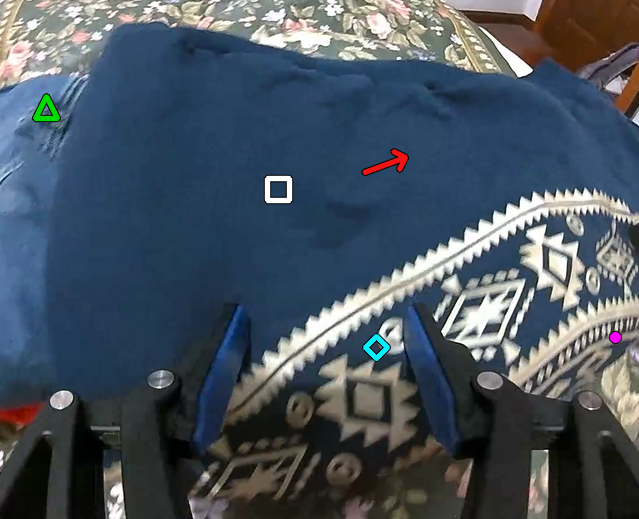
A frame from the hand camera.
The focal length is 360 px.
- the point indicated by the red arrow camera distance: 15.9 cm
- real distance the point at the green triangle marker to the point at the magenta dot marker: 31.2 cm
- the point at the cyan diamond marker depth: 12.4 cm
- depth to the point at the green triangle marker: 13.6 cm
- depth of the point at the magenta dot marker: 12.2 cm
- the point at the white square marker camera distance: 13.9 cm
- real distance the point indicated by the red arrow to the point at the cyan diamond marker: 9.0 cm
